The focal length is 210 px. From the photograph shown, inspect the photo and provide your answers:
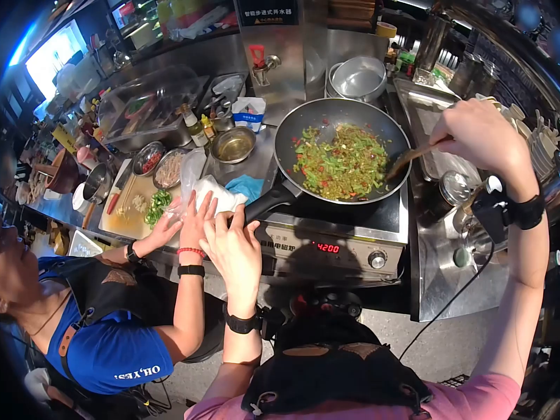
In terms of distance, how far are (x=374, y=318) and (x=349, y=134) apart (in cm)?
120.4

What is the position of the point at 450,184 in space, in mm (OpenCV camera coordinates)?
(374, -59, 360)

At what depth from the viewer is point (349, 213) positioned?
0.46 metres

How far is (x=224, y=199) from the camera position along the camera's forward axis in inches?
22.94

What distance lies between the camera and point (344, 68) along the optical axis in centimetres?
67.1

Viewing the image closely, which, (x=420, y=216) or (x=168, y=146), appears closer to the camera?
(x=420, y=216)

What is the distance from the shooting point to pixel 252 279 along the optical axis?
0.961 ft

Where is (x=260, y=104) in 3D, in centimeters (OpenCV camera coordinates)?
(-7.2, -35.0, 65.1)

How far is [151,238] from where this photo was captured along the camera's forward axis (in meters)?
0.51

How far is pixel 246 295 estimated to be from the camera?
29.6 cm

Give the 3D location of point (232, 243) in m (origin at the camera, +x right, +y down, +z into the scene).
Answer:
(-0.067, 0.047, 0.295)

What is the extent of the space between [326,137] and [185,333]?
56.5 centimetres

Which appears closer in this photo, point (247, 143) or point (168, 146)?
point (247, 143)

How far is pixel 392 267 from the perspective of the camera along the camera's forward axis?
1.446ft

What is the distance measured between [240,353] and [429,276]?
1.444 feet

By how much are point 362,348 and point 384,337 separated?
116.6 cm

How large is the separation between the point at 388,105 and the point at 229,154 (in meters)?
0.61

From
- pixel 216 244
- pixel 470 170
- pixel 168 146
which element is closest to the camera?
pixel 216 244

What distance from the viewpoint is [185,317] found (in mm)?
376

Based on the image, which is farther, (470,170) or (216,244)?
(470,170)

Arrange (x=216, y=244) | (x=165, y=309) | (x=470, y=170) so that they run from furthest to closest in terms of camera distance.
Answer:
(x=470, y=170)
(x=165, y=309)
(x=216, y=244)

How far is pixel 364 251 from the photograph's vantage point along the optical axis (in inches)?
17.77

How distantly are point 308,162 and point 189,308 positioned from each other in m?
0.42
